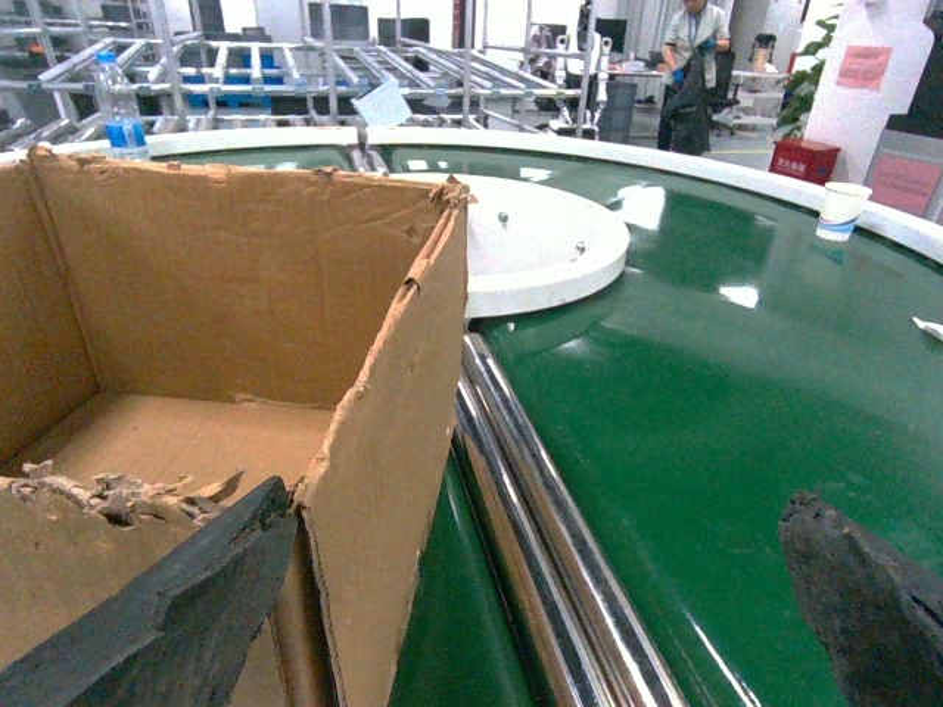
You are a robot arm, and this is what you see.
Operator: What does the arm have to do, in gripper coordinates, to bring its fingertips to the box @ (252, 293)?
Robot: 0.186 m to the left; 0.105 m down; 0.329 m forward
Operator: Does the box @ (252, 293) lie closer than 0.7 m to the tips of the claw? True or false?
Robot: true
